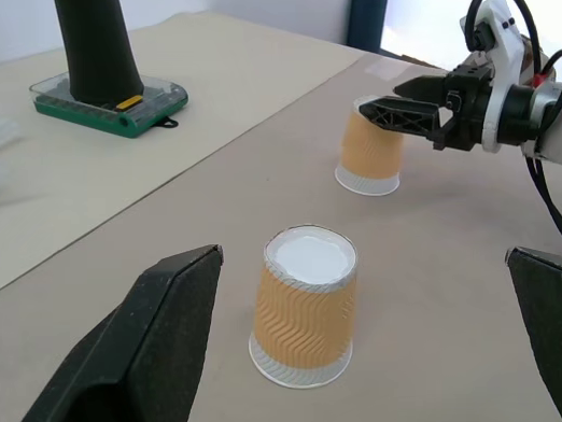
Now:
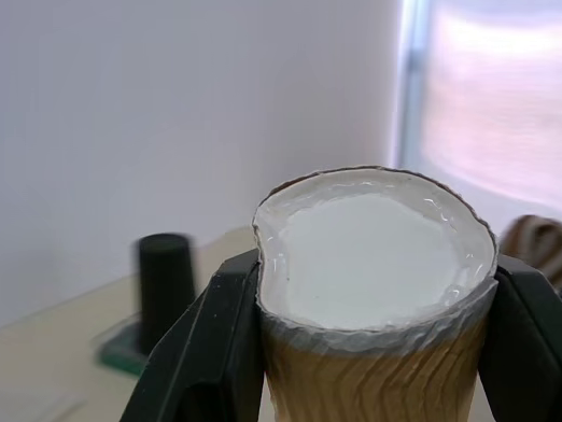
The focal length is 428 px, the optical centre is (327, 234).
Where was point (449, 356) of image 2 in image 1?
on the gripper
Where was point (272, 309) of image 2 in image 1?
moved
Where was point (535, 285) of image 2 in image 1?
on the gripper
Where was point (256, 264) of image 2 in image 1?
on the gripper
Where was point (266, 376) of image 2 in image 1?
on the gripper
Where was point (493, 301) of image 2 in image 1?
on the gripper
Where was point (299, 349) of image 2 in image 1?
on the gripper
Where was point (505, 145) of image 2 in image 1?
out of view
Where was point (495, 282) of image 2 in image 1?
on the gripper
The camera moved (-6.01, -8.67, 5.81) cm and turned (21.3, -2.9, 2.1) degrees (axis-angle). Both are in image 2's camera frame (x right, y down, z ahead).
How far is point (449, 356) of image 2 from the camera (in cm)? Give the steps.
In image 1: it moves with the camera, so can't triangulate
Depth by eye ≈ 7.3 cm
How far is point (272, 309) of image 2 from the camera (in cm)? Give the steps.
In image 1: it moved, so can't triangulate
Depth by eye ≈ 7.4 cm
